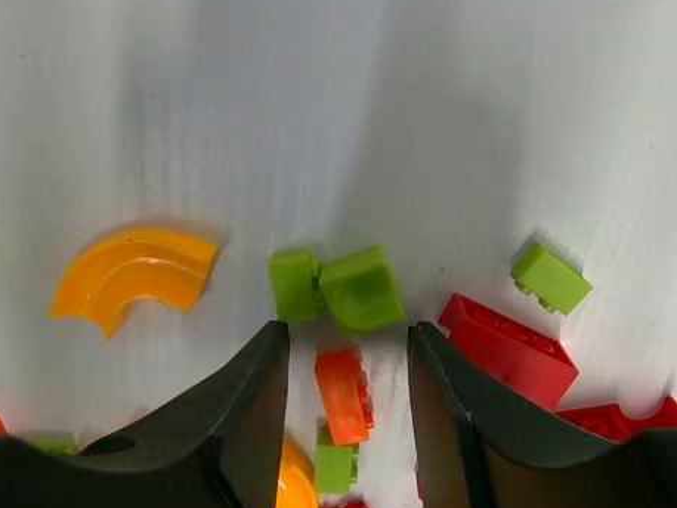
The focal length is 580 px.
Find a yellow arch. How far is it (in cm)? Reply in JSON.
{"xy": [158, 265], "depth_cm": 14.0}
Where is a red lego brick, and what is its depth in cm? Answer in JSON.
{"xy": [513, 353], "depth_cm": 13.9}
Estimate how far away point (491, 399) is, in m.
0.09
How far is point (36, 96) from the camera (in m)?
0.13
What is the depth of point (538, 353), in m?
0.14
